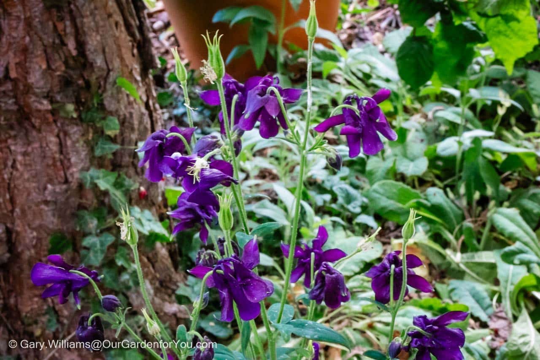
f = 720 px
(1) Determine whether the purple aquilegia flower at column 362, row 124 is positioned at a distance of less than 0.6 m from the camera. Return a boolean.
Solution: true
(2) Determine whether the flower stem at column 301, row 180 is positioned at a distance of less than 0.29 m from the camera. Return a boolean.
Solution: false
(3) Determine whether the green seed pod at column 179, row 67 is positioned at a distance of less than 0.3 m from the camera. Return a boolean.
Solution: false
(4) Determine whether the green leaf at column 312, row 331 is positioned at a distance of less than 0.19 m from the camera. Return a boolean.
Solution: false
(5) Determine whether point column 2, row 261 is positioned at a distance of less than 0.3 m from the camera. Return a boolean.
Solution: false
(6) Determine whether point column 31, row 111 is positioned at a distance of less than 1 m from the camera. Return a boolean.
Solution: true
